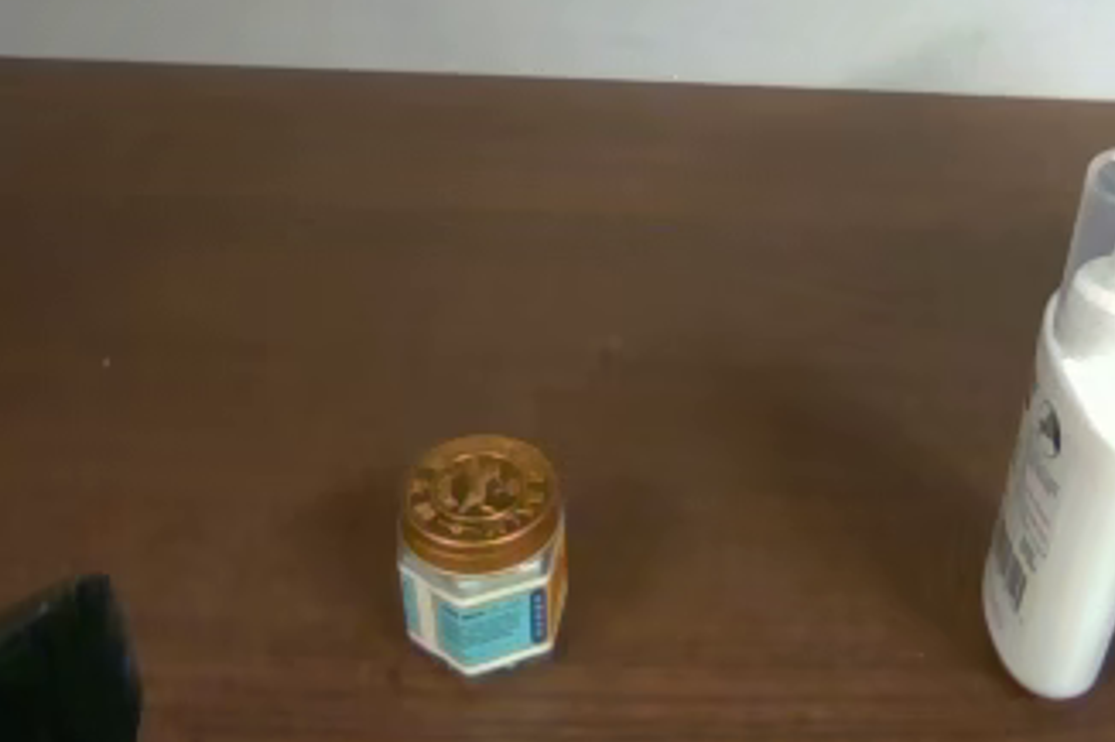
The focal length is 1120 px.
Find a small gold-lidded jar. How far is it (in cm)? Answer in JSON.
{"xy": [483, 569], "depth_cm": 26.6}
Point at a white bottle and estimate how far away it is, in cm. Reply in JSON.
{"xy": [1113, 388], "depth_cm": 23.9}
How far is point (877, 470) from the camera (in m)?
0.361
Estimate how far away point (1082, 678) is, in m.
0.282
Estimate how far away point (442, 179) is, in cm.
53.0
